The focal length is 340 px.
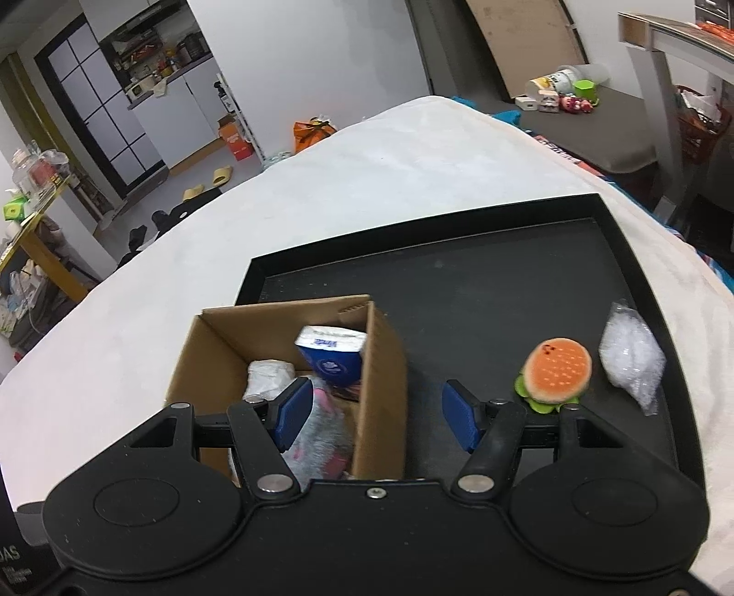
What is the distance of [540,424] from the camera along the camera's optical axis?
8.1 cm

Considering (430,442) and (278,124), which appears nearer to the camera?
(430,442)

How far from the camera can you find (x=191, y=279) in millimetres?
451

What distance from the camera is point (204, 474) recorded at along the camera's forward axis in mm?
54

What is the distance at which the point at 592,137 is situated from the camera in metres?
0.438

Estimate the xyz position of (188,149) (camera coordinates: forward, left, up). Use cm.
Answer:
(205.7, 137.1, 111.9)

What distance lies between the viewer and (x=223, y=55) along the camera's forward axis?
984 millimetres

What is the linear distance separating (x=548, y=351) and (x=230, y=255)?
41.8 cm

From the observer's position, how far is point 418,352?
275 millimetres

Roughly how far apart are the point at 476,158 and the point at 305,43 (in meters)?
1.154

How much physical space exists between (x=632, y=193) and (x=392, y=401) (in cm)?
50.6

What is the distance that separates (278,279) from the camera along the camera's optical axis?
37.6 cm

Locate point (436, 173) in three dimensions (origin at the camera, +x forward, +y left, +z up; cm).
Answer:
(42.2, -8.0, 16.8)

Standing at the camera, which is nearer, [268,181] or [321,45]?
[268,181]

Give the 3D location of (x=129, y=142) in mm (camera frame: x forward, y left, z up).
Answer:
(2089, 2070, 1338)

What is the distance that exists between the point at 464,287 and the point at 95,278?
1799mm

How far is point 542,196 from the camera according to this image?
340 mm

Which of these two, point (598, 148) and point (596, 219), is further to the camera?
point (598, 148)

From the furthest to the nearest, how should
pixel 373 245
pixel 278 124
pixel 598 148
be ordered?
pixel 278 124 → pixel 598 148 → pixel 373 245

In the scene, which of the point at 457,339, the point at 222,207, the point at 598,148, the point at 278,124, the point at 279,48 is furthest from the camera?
the point at 278,124

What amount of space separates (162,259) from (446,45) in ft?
2.294

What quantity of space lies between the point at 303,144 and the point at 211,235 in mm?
916

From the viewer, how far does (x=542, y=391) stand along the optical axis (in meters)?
0.200
